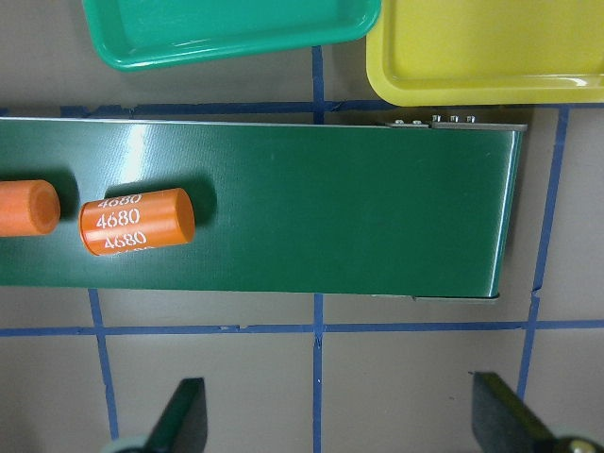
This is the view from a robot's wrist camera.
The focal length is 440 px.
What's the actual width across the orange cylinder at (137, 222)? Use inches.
1.8 in
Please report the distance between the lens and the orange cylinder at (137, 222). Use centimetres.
35.3 cm
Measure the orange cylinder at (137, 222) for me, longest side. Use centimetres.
9.1 cm
